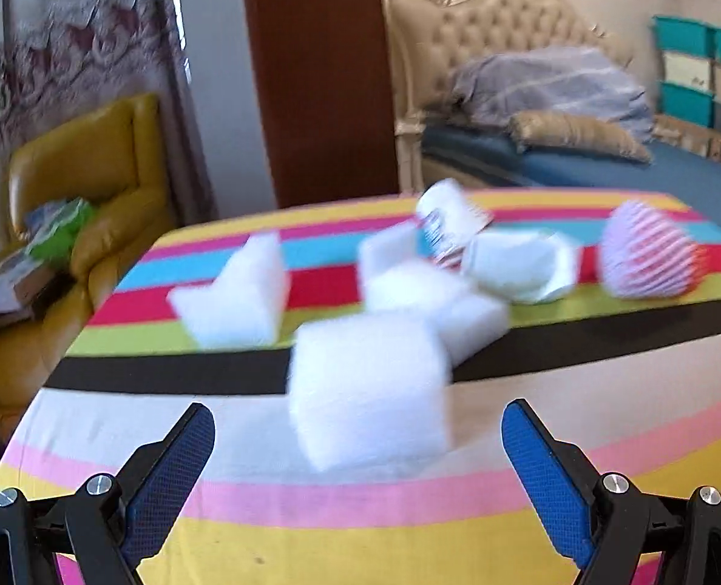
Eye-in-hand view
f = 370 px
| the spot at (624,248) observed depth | 230 mm |
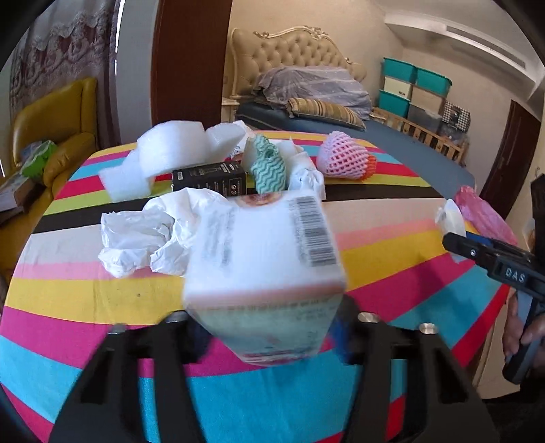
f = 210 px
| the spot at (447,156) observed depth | 2096 mm |
